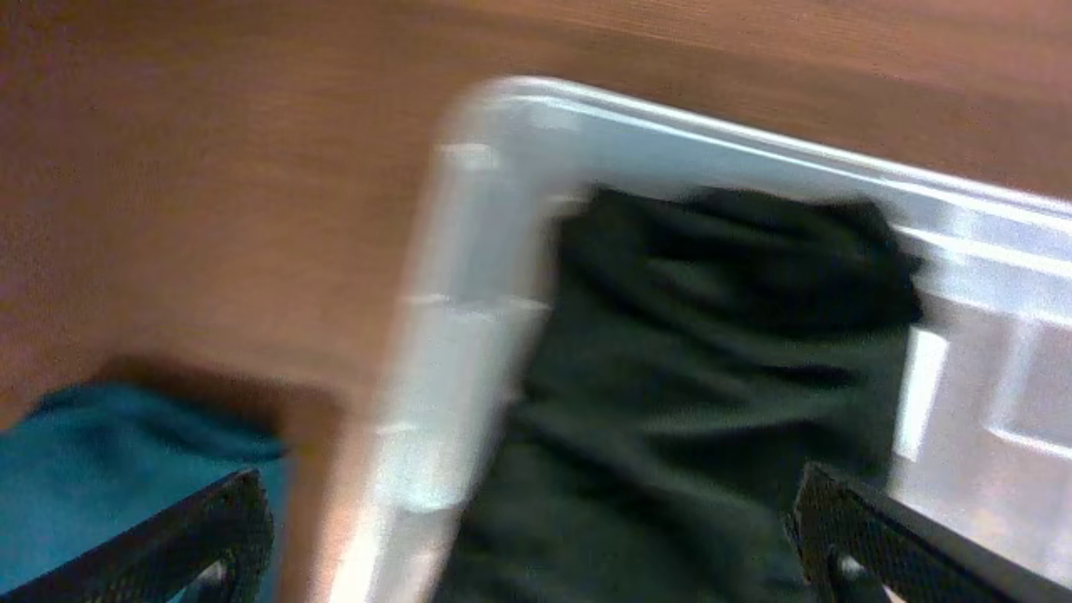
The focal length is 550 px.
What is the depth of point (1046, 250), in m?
0.298
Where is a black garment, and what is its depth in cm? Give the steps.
Pixel: (712, 377)
Edge pixels: (526, 376), (890, 450)
Apparent size = sqrt((890 - 526)^2 + (450 - 376)^2) = 371 px
Real size: about 16.6 cm
Distance from the camera = focal length * real size / apparent size = 550 * 16.6 / 371 = 24.6 cm
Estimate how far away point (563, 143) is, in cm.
33.1
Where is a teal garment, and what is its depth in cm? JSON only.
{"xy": [118, 449], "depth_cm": 31.9}
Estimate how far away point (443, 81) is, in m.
0.340
